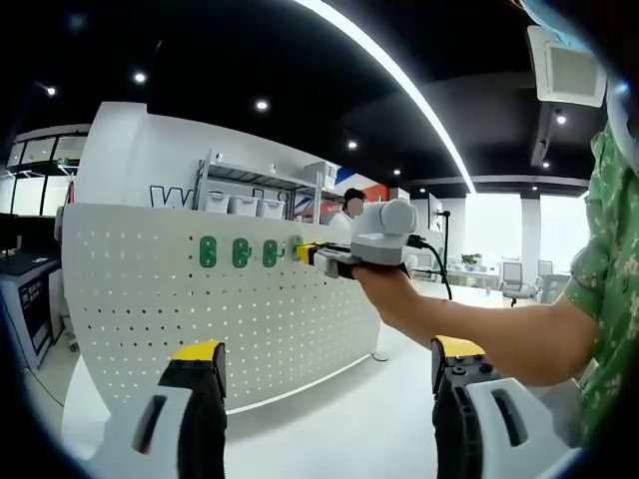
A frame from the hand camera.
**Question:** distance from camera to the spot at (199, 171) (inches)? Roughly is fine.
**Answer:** 86 in

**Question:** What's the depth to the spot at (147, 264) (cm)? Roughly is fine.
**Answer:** 20 cm

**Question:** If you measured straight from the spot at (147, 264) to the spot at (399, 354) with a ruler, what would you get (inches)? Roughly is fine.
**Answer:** 27 in

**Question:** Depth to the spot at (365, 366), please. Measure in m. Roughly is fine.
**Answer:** 0.51 m

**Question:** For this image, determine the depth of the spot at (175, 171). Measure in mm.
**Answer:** 1971 mm

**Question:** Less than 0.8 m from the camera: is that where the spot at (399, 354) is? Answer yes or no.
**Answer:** Yes

